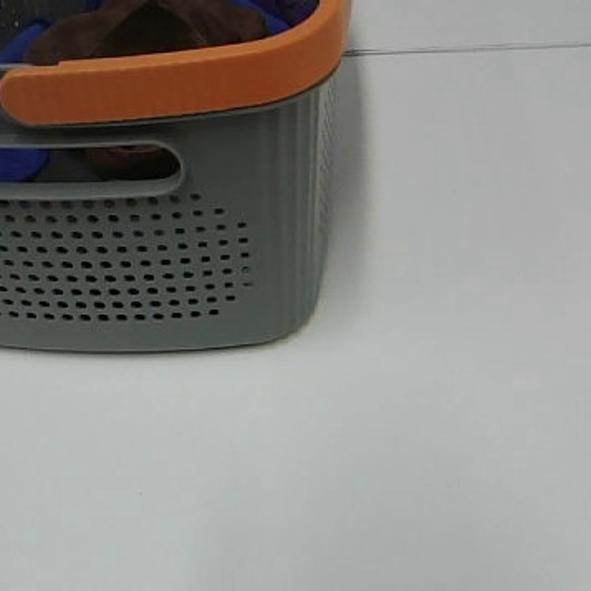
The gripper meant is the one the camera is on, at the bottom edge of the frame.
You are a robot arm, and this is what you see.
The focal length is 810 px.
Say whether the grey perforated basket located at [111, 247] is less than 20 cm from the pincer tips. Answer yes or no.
no
